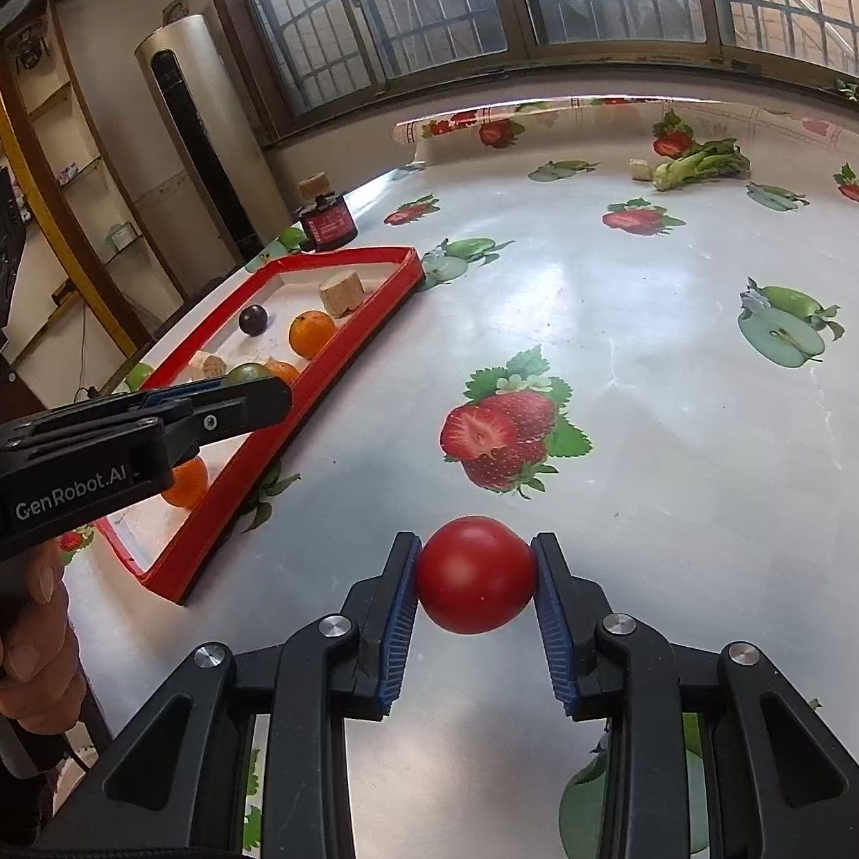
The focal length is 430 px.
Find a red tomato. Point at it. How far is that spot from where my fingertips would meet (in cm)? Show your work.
Where the fingertips would meet: pixel (476, 552), depth ≈ 12.9 cm
Red tomato: pixel (475, 572), depth ≈ 10.4 cm
Ahead = object depth - fingertip depth = 10.4 - 12.9 = -2.5 cm
Right of the fingertips ≈ -0.1 cm
Down from the fingertips ≈ -0.2 cm
Straight-line distance = √(ahead² + right² + down²) = √((-2.5)² + (-0.1)² + (-0.2)²) = 2.5 cm
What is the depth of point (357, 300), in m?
0.317
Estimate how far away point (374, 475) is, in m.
0.213
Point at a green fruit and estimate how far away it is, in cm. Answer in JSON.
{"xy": [783, 337], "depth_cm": 20.5}
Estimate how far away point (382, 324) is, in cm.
30.1
